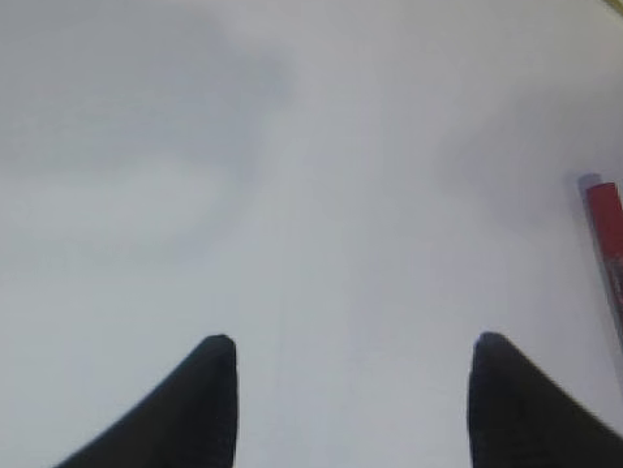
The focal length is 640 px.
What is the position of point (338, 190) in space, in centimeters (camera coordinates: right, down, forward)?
(1.2, -1.9, 28.1)

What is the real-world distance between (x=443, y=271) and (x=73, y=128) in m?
0.170

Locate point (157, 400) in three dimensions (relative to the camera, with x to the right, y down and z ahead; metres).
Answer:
(-0.022, 0.024, 0.095)

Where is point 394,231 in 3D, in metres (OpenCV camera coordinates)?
(0.037, -0.001, 0.284)

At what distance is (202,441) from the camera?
0.318 ft

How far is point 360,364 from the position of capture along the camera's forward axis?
0.285 meters

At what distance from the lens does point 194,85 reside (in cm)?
27.5

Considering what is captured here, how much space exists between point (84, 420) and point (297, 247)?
0.114 meters

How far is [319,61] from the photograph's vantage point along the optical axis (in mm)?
279

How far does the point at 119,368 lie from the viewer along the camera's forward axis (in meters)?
0.277

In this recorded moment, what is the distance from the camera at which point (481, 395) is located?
110 mm

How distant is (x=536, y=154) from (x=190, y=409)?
23.7 cm

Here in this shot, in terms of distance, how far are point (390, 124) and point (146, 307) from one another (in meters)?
0.131

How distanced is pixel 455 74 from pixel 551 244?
3.50 inches

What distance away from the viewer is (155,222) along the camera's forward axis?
0.906ft

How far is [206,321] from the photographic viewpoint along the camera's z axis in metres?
0.279

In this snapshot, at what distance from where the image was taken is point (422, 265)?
0.937ft

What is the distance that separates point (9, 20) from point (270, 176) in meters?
0.123
